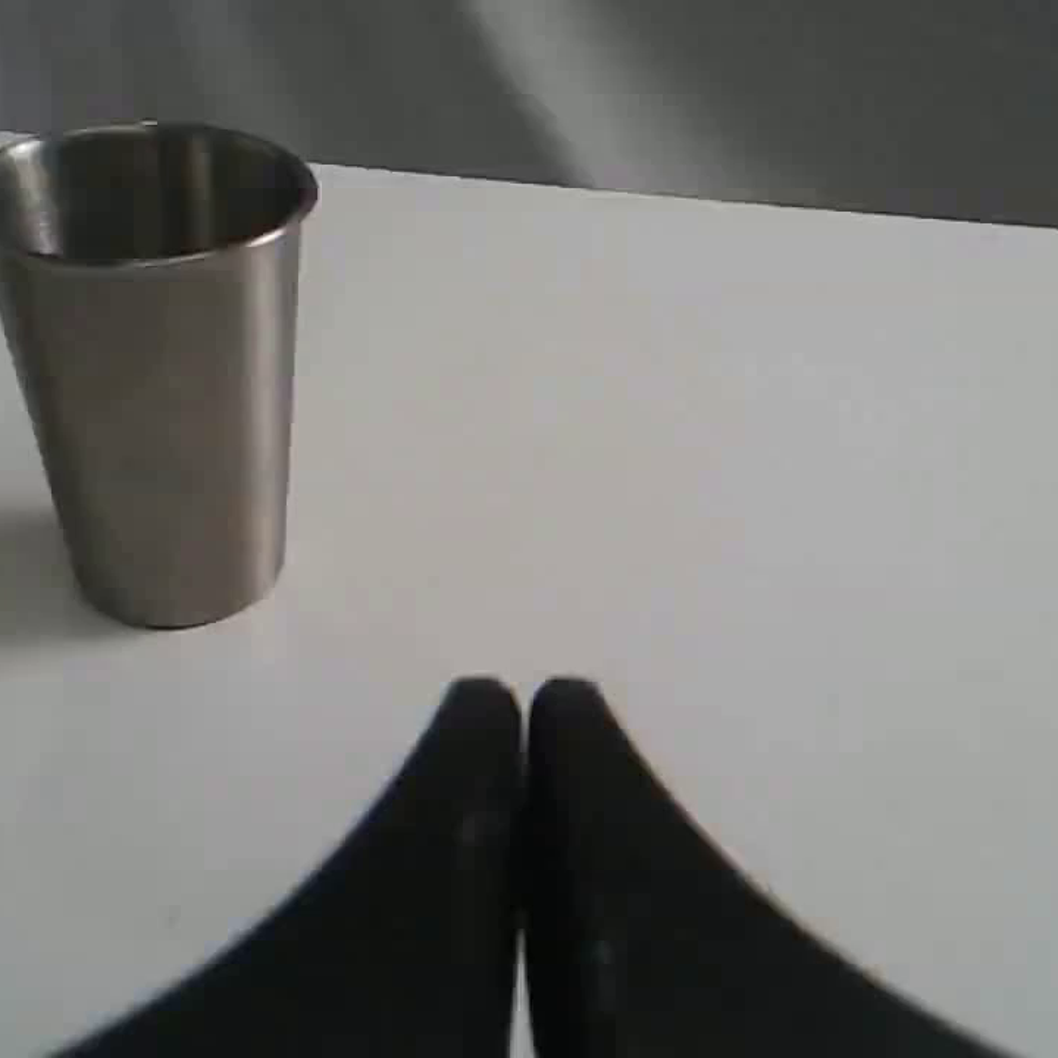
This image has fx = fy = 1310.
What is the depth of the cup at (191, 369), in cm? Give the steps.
Real size ≈ 13.8 cm
Edge pixels: (108, 127), (268, 591)
Size in the image = sqrt((268 - 108)^2 + (591 - 127)^2) = 491 px
Distance = focal length * real size / size in the image = 1310 * 13.8 / 491 = 36.8 cm
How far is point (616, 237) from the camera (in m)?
0.637
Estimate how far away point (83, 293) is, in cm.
30.4
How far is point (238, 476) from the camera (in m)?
0.357
